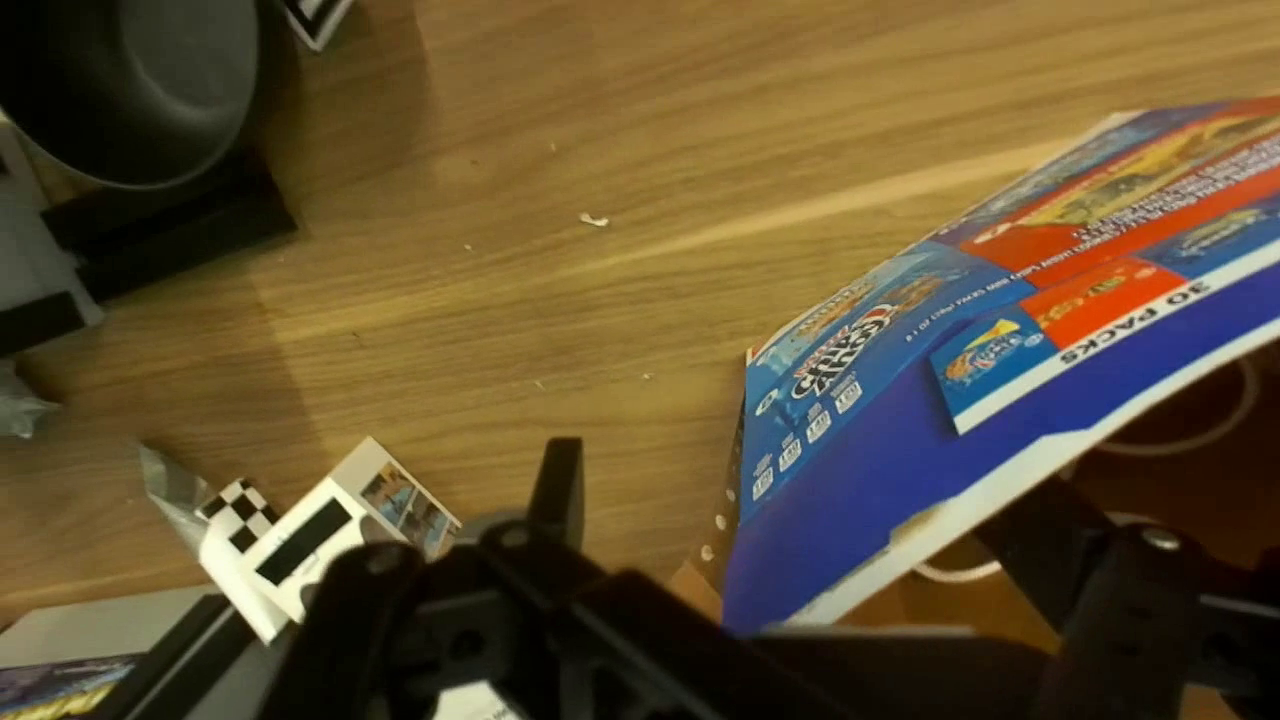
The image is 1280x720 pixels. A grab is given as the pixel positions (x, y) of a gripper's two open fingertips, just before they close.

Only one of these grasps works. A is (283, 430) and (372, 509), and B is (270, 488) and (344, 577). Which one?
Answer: B

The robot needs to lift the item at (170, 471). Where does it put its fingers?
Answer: [[278, 505], [337, 555]]

